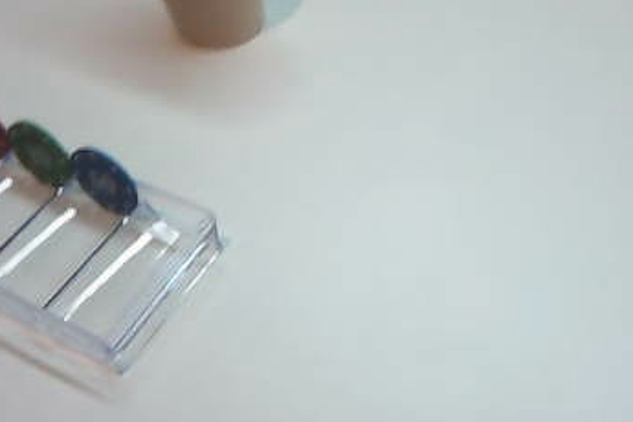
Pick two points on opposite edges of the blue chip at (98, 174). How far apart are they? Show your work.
Real span ~ 3.9 cm
Edge pixels: (74, 150), (135, 211)
Span in pixels = sqrt((135 - 74)**2 + (211 - 150)**2) = 86 px
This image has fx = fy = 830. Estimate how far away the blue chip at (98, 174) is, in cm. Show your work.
Depth = focal length * real span / span in pixels = 830 * 3.9 / 86 = 37.6 cm
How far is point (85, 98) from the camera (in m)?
0.462
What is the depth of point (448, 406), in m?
0.333
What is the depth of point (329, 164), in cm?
42.3
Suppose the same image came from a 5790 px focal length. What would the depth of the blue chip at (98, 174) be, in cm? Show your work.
Depth = focal length * real span / span in pixels = 5790 * 3.9 / 86 = 262.6 cm
